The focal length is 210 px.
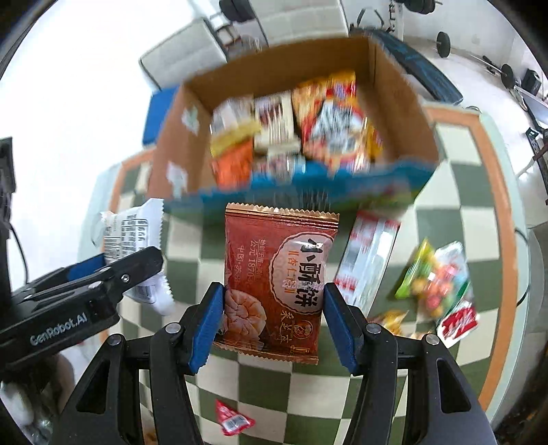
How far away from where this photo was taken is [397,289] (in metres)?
0.215

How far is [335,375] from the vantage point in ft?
0.699

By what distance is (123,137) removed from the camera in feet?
2.140

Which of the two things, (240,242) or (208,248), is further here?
(208,248)

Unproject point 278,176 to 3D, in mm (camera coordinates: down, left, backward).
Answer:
(-46, -4, -169)

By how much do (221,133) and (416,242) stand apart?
31.0 cm

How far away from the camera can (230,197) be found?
205 millimetres

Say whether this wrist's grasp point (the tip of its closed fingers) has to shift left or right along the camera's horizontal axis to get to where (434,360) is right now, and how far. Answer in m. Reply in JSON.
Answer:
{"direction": "right", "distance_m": 0.058}

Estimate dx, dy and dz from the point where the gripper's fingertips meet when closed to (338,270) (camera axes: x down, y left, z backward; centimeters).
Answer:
(1.0, -7.7, -11.4)

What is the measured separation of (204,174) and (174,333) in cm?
31.1

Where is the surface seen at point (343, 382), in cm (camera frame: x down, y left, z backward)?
(19.1, -8.8, -20.7)

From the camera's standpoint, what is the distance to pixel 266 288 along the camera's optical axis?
106 millimetres

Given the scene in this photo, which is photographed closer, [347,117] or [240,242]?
[240,242]

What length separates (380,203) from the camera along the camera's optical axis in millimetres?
229

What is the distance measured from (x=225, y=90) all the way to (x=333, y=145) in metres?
0.237

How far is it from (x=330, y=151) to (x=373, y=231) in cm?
10.9

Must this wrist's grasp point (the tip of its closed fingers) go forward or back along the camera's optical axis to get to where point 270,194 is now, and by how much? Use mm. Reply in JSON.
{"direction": "forward", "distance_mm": 71}

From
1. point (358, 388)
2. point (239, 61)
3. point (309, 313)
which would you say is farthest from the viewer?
point (239, 61)

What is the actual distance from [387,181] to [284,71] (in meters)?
0.254

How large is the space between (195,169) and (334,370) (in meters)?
0.363

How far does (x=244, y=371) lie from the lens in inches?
9.85

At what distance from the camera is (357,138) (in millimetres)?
214

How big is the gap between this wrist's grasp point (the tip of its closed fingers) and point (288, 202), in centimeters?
11.7

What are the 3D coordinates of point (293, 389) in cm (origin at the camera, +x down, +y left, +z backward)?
(21.0, -2.6, -22.4)

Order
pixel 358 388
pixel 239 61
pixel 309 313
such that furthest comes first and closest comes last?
1. pixel 239 61
2. pixel 358 388
3. pixel 309 313

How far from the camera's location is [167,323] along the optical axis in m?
0.308

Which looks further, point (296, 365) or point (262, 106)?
point (262, 106)
